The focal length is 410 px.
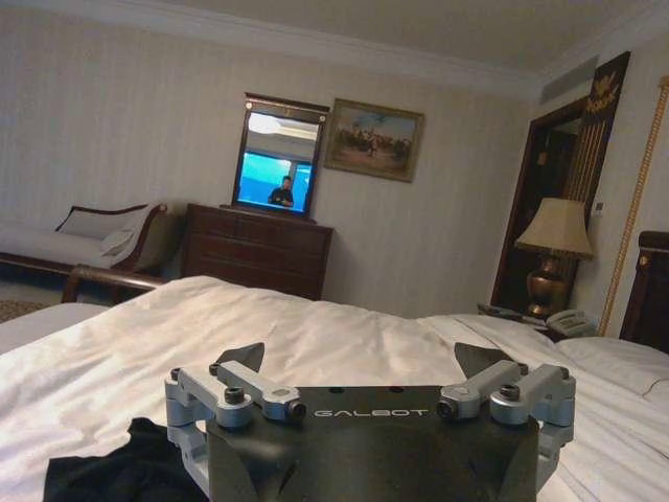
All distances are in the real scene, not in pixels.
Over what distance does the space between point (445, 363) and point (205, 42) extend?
135.52 inches

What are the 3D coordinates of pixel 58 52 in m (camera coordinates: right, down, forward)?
(-2.375, -1.740, 3.496)

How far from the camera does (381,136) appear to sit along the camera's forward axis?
3.596m

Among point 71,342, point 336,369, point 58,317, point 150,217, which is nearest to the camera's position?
point 71,342

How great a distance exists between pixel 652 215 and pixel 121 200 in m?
3.811

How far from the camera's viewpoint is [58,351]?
83.3 centimetres

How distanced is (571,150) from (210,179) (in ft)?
9.601

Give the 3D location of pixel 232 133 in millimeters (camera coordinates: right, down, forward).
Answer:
(-902, -1070, 3574)

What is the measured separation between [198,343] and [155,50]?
3371 millimetres

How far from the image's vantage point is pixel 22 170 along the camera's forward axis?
3.579 m

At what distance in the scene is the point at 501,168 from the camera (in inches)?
143.50

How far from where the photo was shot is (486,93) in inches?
140.77

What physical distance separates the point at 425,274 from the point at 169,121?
102.92 inches

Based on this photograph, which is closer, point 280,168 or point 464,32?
point 464,32

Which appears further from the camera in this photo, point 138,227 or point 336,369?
point 138,227

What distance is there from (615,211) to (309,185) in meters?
2.247

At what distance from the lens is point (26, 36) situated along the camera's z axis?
3483mm

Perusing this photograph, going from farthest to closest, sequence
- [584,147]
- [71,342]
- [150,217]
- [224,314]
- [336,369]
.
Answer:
[150,217], [584,147], [224,314], [336,369], [71,342]

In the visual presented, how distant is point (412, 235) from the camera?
145.33 inches

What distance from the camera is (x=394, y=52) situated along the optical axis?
11.584 feet

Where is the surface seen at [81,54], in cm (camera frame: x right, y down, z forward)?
(-218.3, -172.5, 349.9)

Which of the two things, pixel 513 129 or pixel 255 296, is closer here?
pixel 255 296

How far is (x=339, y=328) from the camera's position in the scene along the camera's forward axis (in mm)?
1397
